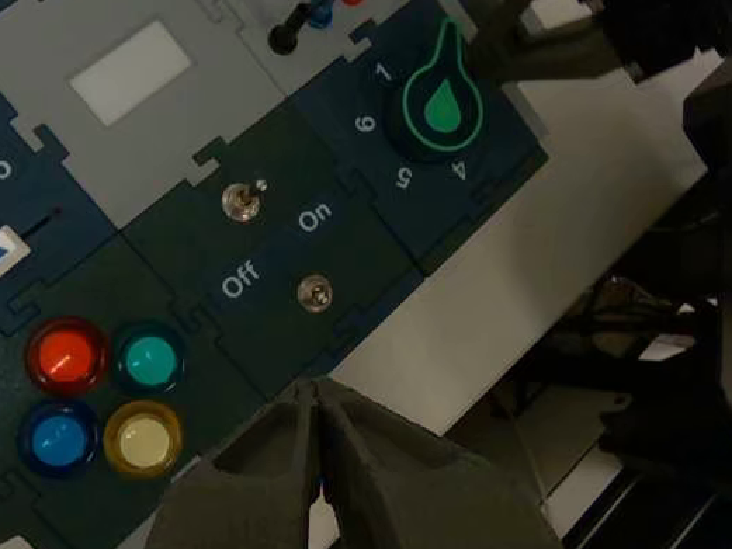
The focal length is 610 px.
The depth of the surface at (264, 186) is 11 inches.
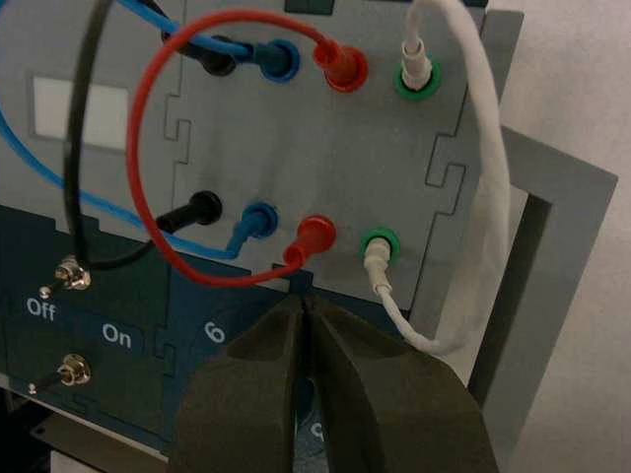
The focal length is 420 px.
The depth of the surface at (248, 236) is 6 inches.
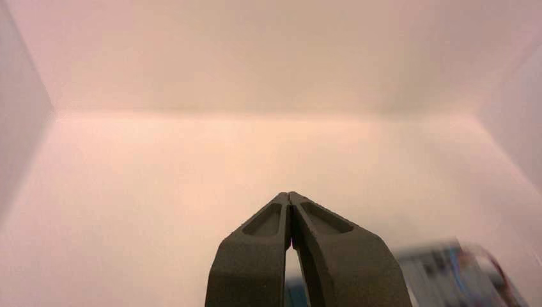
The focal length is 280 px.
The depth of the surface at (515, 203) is 23 inches.
